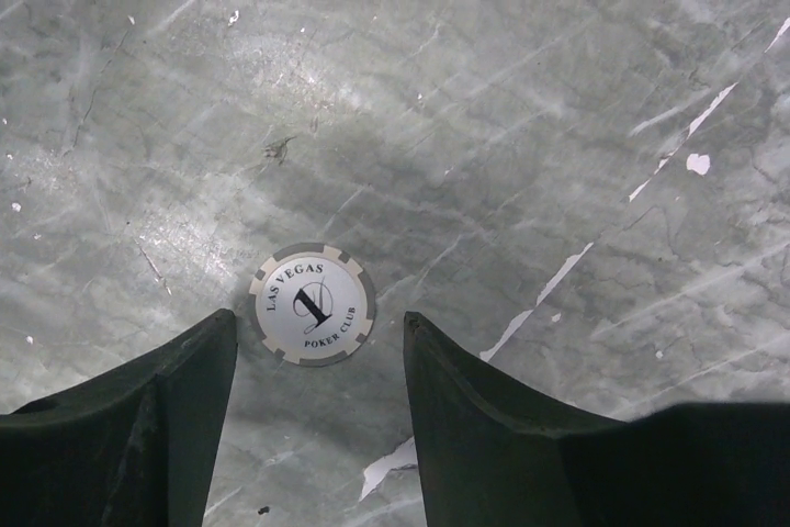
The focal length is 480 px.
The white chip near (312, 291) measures 38 millimetres across.
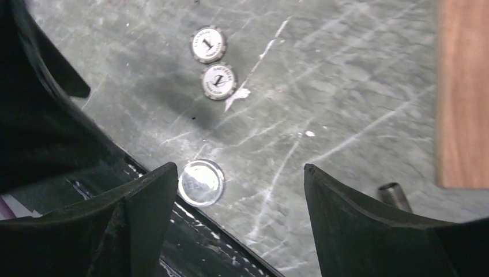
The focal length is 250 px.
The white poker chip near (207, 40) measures 38 millimetres across.
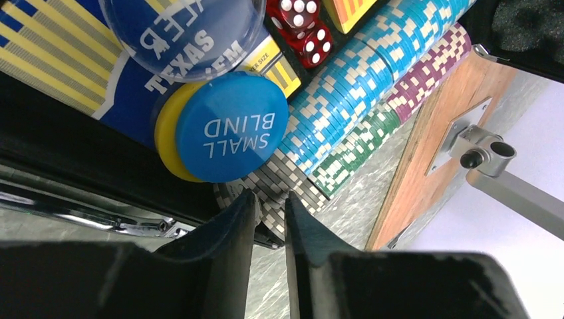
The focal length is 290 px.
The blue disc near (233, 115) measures 48 millimetres across.
